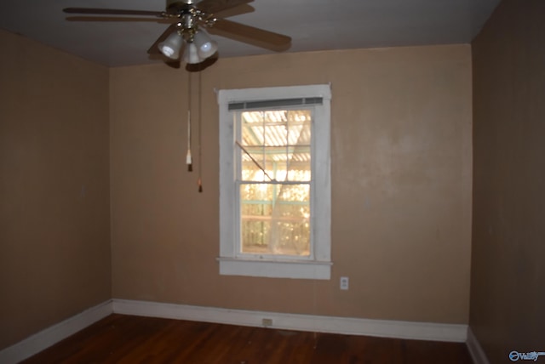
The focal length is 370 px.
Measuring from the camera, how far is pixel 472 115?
3.13 m

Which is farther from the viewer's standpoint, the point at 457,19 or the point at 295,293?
the point at 295,293

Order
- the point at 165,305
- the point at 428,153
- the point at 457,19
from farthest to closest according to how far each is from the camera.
the point at 165,305 → the point at 428,153 → the point at 457,19

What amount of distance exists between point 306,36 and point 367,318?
2515mm

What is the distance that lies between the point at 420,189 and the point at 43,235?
327 centimetres

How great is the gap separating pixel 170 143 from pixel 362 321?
2519mm

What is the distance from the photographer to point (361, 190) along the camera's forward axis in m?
3.36

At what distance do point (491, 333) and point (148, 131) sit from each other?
11.2 feet

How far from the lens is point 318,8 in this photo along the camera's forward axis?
248 centimetres

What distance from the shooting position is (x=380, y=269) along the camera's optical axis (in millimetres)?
3332

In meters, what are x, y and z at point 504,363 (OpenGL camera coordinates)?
(1.39, -1.09, -2.21)

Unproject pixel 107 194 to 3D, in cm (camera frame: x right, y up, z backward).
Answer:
(-173, -13, -389)

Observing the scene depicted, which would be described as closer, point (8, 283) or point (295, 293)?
point (8, 283)

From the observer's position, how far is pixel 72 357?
2.99 metres

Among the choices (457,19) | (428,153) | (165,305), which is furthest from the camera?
(165,305)

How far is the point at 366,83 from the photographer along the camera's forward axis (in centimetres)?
333

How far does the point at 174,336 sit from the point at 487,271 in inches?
104

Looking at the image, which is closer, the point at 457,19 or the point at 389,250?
the point at 457,19

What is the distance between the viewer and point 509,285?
2180mm

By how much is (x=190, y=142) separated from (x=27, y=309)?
198cm

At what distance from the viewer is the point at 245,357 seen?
2.98 m

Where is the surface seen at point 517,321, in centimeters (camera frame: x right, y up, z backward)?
(135, -77, -204)

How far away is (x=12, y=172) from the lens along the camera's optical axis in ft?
9.47
